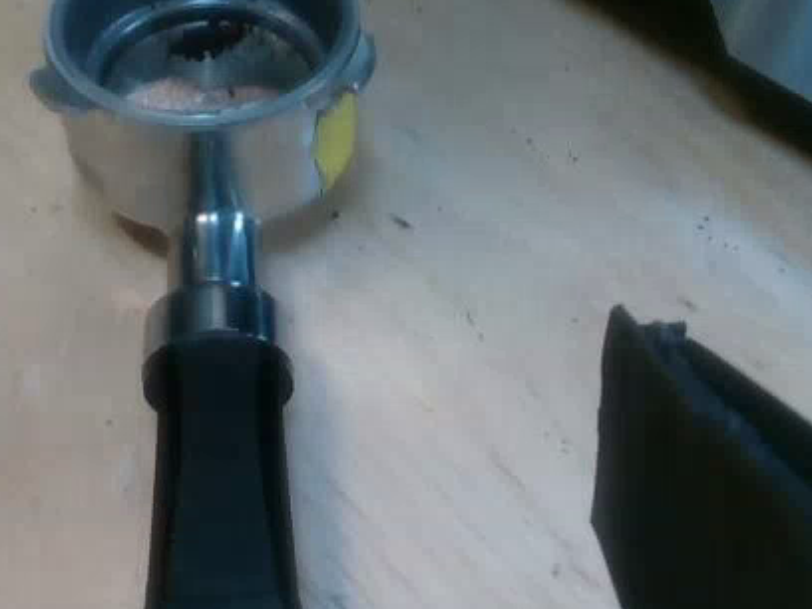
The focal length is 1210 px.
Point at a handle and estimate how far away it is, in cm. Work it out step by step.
Location: (215, 387)
Opposite edges: (156, 483), (285, 483)
Apparent span = 285 - 156 = 129 px
Real span ~ 2.0 cm
Depth = focal length * real span / apparent span = 1210 * 2.0 / 129 = 18.8 cm
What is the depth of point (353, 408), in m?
0.22
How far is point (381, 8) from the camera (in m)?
0.29
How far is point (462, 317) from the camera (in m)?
0.23
